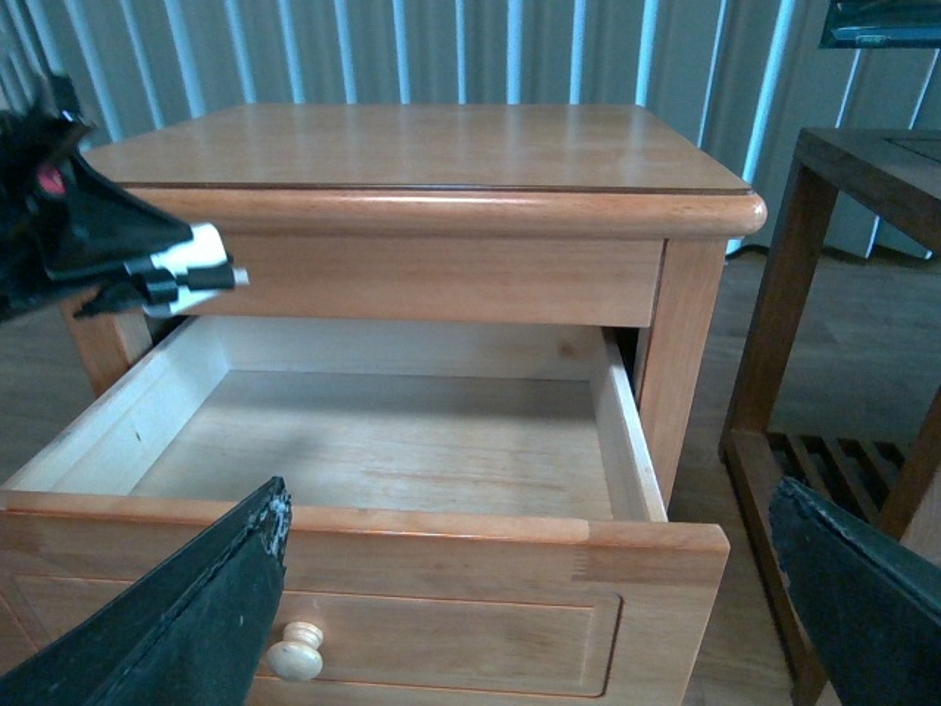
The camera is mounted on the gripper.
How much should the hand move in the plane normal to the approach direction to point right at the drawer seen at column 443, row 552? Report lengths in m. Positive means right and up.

(-0.020, -0.123)

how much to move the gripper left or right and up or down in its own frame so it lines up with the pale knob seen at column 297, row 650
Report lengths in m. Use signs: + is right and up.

(-0.086, -0.174)

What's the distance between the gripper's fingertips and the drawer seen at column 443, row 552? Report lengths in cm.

15.8

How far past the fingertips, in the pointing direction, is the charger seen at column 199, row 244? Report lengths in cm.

16.2

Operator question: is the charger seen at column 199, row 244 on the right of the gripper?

no

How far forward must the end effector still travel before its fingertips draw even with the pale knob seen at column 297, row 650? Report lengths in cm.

8.5

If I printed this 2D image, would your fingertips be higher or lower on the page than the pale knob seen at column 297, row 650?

higher

